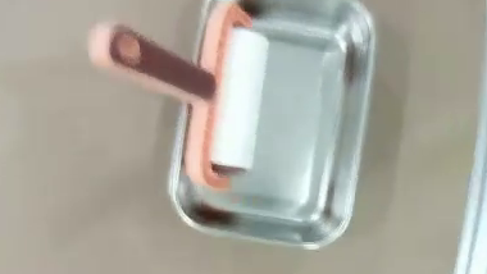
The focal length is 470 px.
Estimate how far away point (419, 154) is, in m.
0.386
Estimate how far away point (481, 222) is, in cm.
54.8
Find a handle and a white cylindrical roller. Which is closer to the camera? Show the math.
Handle: pixel (123, 51), depth ≈ 21.3 cm
White cylindrical roller: pixel (246, 54), depth ≈ 32.3 cm
Compare the depths: 21.3 < 32.3
Closer to the camera: handle
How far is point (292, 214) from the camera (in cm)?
37.8
